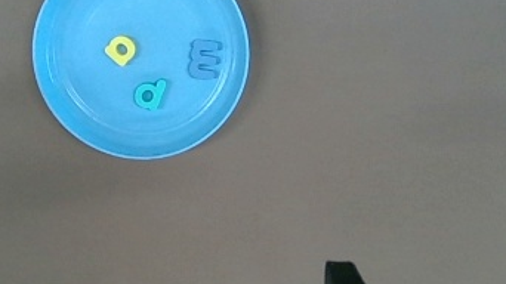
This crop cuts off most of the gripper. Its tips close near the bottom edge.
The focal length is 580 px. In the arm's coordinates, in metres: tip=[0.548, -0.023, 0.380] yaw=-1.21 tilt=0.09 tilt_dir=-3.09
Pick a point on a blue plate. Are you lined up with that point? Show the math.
Blue plate: at (141, 37)
Going straight down, the gripper lands at: (194, 56)
Error right in the image ≈ -0.049 m
Error up in the image ≈ 0.017 m
Image right, in the arm's axes = (cos(yaw), sin(yaw)) = (cos(-1.21), sin(-1.21)) = (0.353, -0.936)
Image up, in the arm's axes = (-sin(yaw), cos(yaw)) = (0.936, 0.353)
Move = error right × image right + error up × image up = -0.049 × (0.353, -0.936) + 0.017 × (0.936, 0.353) = (-0.001, 0.052) m
New position = tip + move = (0.548, -0.023) + (-0.001, 0.052) = (0.547, 0.029) m
Distance to move = √((-0.001)² + 0.052²) = 0.052 m
Lined up (within 0.02 m)? 0.052 ≥ 0.02, so no
